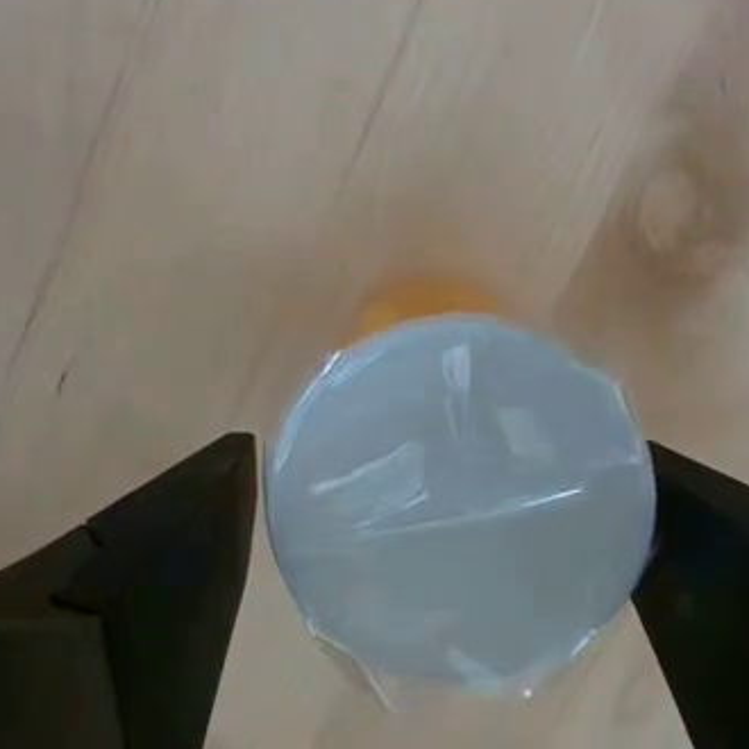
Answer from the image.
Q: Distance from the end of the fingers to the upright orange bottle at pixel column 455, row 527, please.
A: about 2.4 centimeters
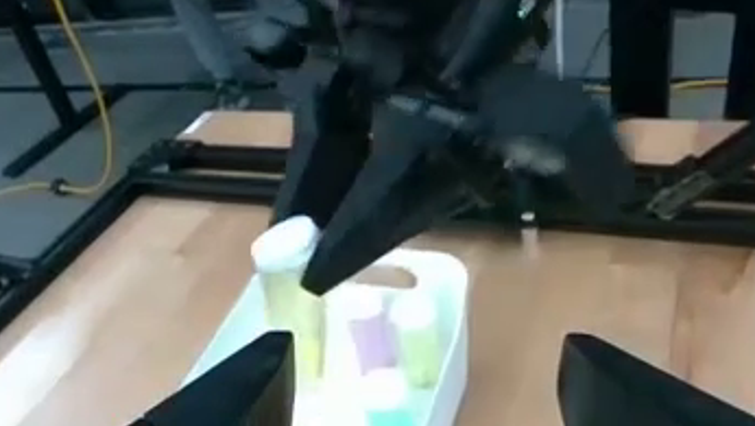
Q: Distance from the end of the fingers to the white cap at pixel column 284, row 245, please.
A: about 17.6 centimeters
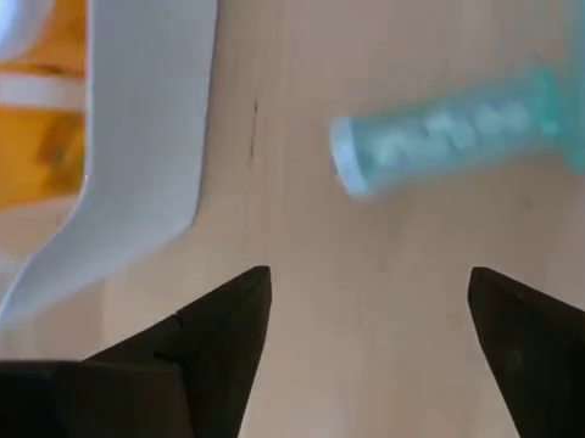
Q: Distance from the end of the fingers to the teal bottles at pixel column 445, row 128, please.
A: about 6.2 centimeters
